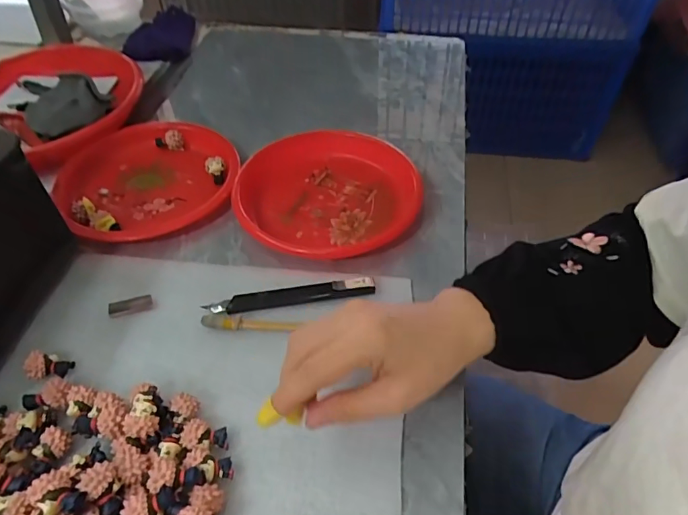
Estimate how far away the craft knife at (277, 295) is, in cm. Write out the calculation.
Opposite edges: (204, 309), (375, 284)
Actual span across the line of sight ≈ 14.2 cm
Span in the image = √((375 − 204)² + (309 − 284)²) = 173 px
Focal length ≈ 480 px
Depth = focal length × actual span ÷ span in the image = 480 × 14.2 ÷ 173 = 39.4 cm
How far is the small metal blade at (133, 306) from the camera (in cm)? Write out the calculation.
Opposite edges: (108, 311), (153, 300)
Actual span across the line of sight ≈ 3.7 cm
Span in the image = √((153 − 108)² + (311 − 300)²) = 46 px
Depth = focal length × actual span ÷ span in the image = 480 × 3.7 ÷ 46 = 38.6 cm
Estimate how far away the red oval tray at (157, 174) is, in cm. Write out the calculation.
Opposite edges: (66, 223), (233, 145)
Actual span across the line of sight ≈ 19.1 cm
Span in the image = √((233 − 66)² + (223 − 145)²) = 184 px
Depth = focal length × actual span ÷ span in the image = 480 × 19.1 ÷ 184 = 49.8 cm
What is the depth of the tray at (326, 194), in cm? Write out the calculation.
Opposite edges: (231, 194), (423, 194)
Actual span across the line of sight ≈ 19.0 cm
Span in the image = 423 − 231 = 192 px
Depth = focal length × actual span ÷ span in the image = 480 × 19.0 ÷ 192 = 47.5 cm
